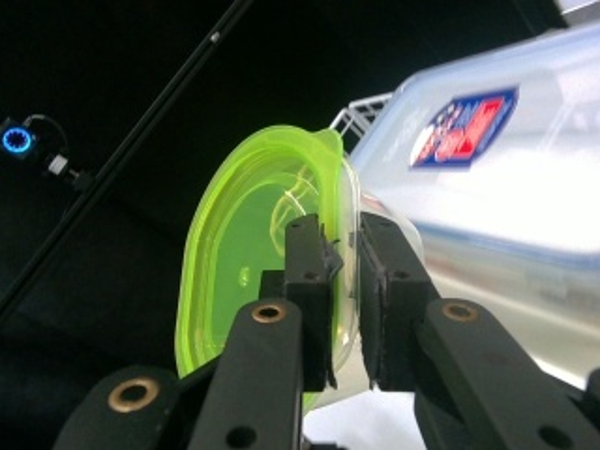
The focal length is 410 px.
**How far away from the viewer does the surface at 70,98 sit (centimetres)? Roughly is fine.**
Approximately 102 centimetres.

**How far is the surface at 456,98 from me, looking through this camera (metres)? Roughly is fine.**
Approximately 0.23 metres.

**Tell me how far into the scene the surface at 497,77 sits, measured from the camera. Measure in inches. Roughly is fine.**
Approximately 9 inches.

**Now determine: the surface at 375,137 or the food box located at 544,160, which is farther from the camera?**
The surface at 375,137.

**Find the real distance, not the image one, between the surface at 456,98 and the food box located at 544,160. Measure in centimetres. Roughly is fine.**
Approximately 9 centimetres.

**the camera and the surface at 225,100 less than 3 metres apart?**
Yes.

